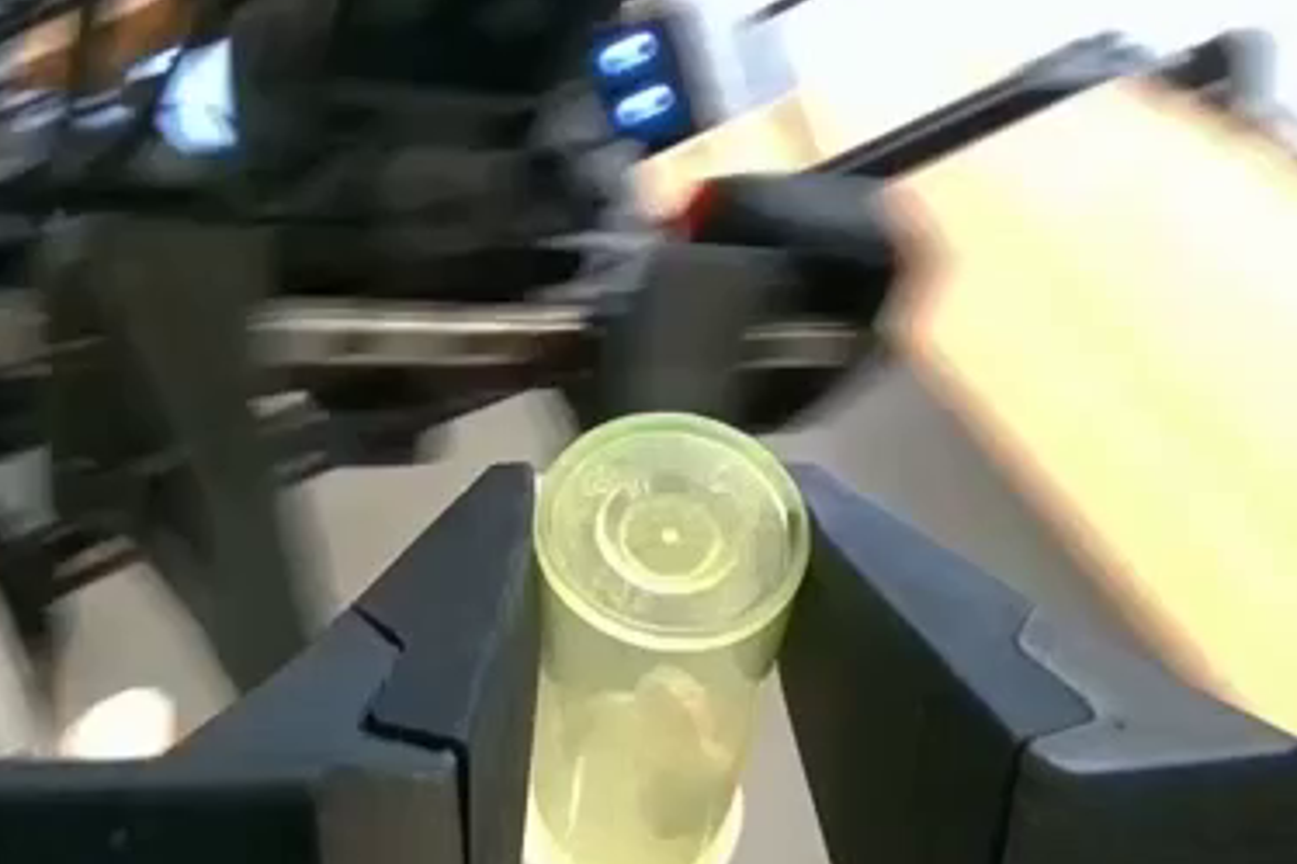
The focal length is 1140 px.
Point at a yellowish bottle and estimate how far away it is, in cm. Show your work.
Position in the image: (667, 511)
Edges: (542, 667), (768, 672)
Size in the image = √((768 − 542)² + (672 − 667)²) = 226 px
Real size ≈ 1.8 cm
Distance from the camera = focal length × real size ÷ size in the image = 1140 × 1.8 ÷ 226 = 9.1 cm
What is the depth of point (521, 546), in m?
0.088
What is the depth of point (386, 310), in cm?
18.7
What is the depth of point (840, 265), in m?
0.198
